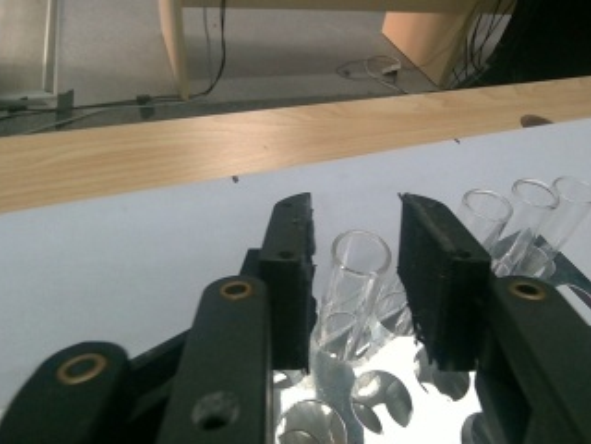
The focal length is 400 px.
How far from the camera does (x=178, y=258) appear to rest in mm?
234

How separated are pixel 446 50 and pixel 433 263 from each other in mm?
1935

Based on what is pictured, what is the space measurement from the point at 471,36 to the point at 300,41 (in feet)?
2.65

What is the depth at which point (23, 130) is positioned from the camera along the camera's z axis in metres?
1.33

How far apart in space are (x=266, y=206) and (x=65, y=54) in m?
1.81

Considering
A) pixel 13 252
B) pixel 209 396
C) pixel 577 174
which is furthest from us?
pixel 577 174

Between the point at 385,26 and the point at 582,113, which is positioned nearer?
the point at 582,113

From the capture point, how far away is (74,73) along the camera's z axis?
159.5cm

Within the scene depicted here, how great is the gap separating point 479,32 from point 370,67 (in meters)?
0.49

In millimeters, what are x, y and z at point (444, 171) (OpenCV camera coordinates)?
(120, -41, 318)

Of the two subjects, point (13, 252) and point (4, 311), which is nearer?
point (4, 311)

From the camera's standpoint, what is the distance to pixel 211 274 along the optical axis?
0.751 ft

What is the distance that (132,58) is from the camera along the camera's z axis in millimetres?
1724

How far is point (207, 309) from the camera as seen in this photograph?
6.8 centimetres

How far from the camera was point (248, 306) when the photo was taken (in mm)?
69

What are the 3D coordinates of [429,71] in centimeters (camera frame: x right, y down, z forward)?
(63.7, -71.5, 187.0)

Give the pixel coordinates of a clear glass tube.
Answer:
(359,269)

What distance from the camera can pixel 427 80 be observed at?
187.9 centimetres
